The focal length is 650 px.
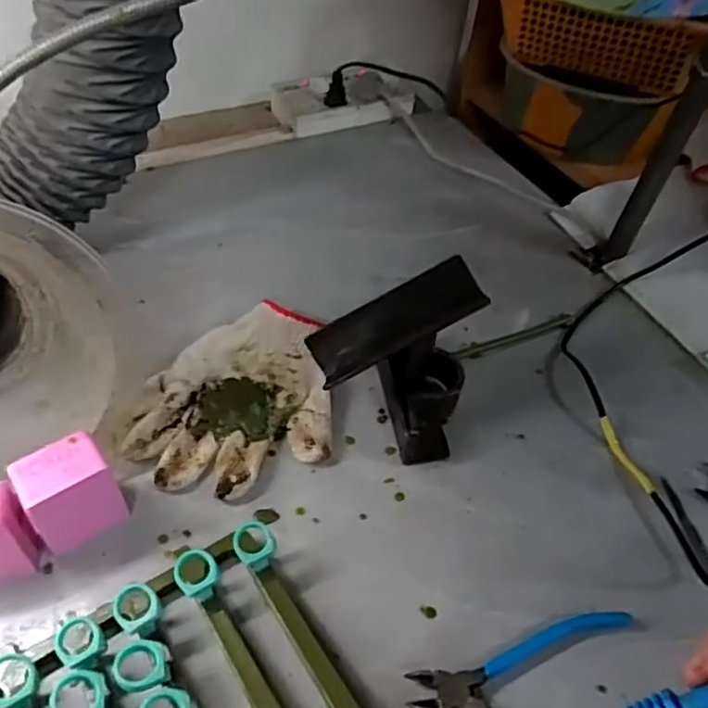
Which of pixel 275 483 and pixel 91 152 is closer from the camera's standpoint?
pixel 275 483

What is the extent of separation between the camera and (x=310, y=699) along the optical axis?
0.390 metres

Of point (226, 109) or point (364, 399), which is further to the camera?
point (226, 109)

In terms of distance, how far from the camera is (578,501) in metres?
0.491

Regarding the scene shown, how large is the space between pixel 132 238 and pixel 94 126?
0.158 m

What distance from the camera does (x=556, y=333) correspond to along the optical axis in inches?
24.64

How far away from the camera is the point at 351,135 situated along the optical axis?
0.873 meters

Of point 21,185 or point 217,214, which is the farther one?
point 217,214

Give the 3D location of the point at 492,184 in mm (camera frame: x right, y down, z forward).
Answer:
(164, -200, 773)

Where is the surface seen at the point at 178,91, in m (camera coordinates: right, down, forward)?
(-0.246, -0.368, 0.916)

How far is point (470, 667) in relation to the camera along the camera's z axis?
0.405 m

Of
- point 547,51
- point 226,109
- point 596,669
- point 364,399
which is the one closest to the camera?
point 596,669

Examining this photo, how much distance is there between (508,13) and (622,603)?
2.130 feet

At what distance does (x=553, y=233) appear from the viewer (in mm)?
733

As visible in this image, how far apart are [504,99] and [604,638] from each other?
2.313 feet

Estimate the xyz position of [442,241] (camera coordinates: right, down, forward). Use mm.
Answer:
(95, -120, 701)

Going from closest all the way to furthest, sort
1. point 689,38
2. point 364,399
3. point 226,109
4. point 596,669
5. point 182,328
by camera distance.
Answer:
1. point 596,669
2. point 364,399
3. point 182,328
4. point 689,38
5. point 226,109

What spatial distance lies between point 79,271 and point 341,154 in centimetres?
46.9

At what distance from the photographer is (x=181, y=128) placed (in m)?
0.871

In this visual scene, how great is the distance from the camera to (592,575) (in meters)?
0.452

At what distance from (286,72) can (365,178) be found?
28.2 centimetres

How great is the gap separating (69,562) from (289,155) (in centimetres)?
54.1

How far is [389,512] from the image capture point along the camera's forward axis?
481 mm
